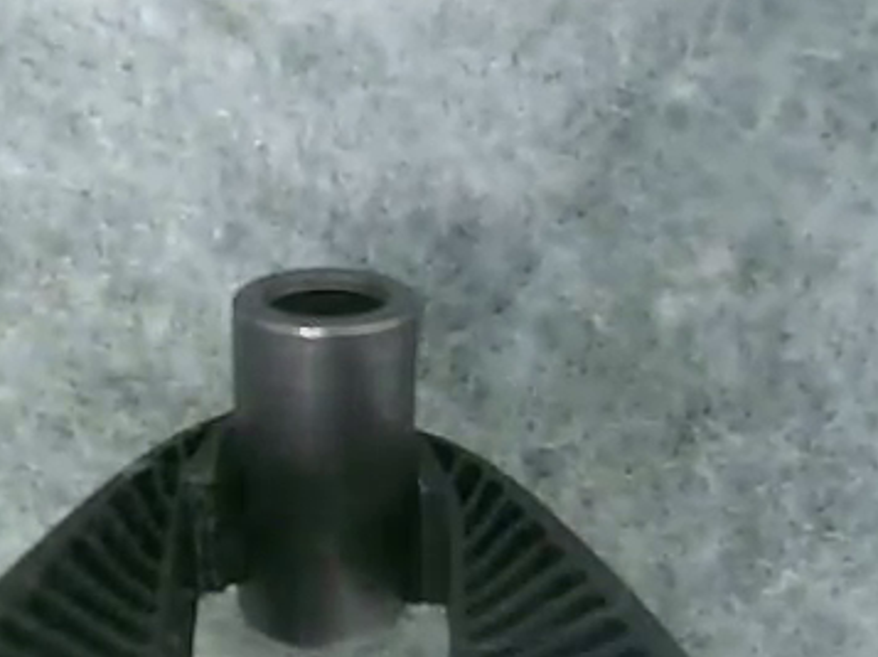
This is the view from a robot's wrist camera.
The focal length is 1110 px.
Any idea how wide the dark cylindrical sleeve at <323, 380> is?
Approx. 1.9 centimetres.

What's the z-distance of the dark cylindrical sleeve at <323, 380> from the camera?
Approx. 10.8 centimetres.

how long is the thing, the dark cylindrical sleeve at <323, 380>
Approx. 3.9 centimetres.

